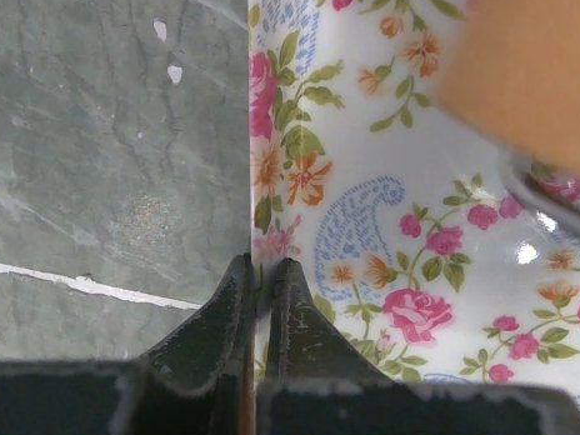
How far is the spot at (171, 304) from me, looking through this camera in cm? Around 16.6 cm.
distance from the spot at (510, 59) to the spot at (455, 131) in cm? Around 3.2 cm.
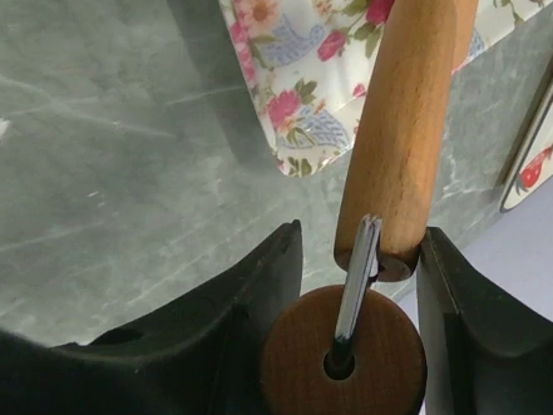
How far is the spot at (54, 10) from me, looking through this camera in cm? Around 14.0 cm.
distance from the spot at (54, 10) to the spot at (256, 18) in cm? Around 5.9 cm.
